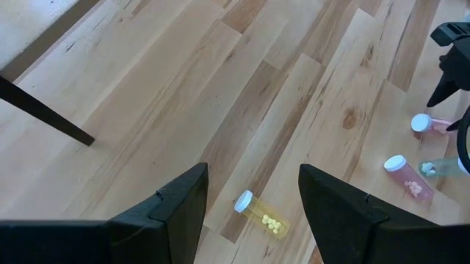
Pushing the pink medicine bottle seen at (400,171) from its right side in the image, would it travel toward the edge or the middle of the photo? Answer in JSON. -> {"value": "the middle"}
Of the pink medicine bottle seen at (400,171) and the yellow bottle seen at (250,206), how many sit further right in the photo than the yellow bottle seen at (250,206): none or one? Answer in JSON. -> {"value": "one"}
